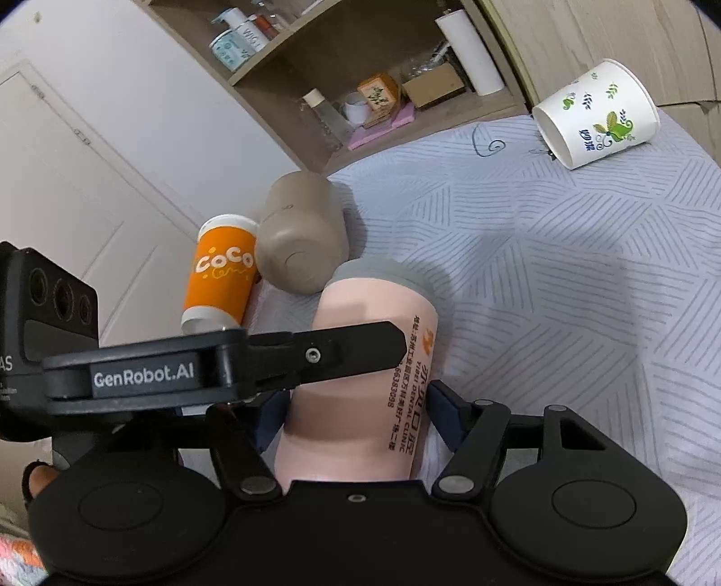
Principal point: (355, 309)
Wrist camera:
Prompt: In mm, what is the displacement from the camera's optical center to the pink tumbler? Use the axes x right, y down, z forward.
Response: (-1, 40, 112)

